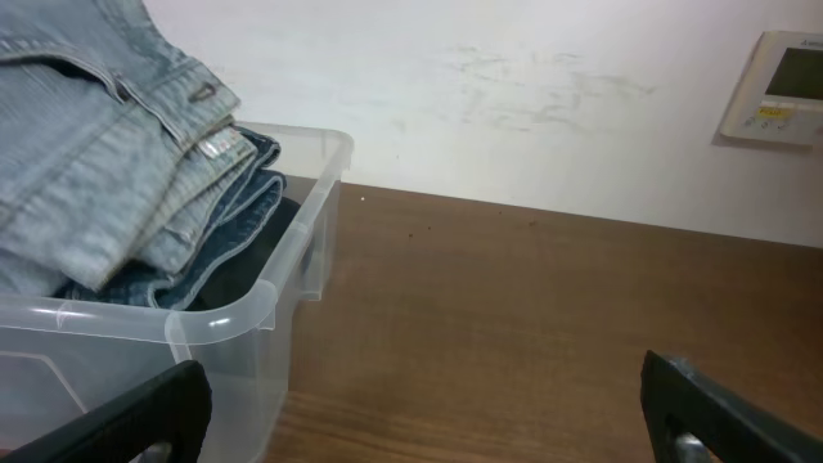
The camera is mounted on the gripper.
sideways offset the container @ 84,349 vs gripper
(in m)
left: 0.143
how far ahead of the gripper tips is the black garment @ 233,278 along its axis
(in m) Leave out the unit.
0.150
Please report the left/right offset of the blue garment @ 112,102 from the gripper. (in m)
left: 0.168
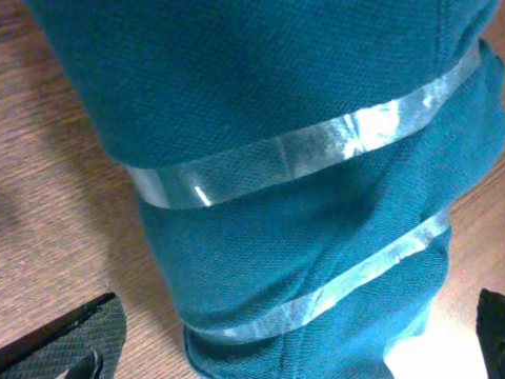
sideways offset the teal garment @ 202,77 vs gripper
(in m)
left: 0.017
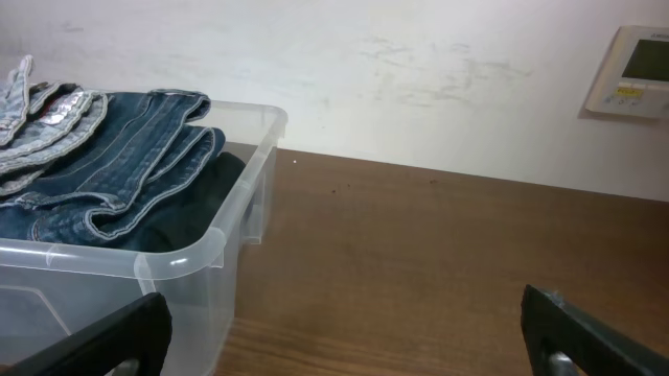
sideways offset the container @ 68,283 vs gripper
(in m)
left: 0.143
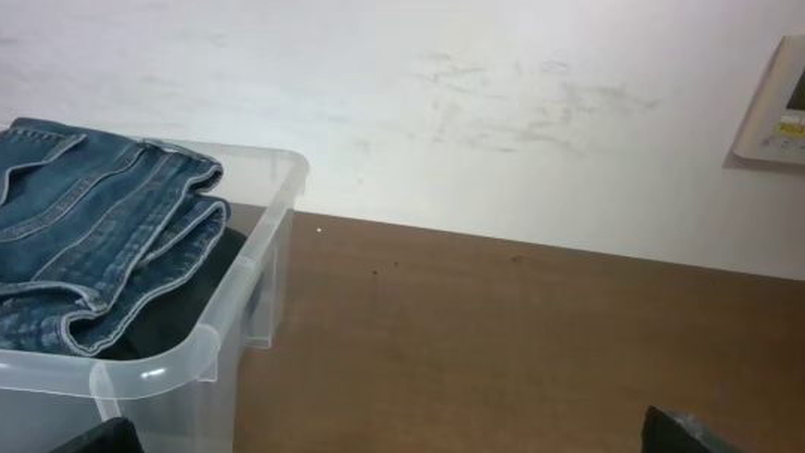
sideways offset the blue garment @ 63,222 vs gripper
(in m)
left: 0.180
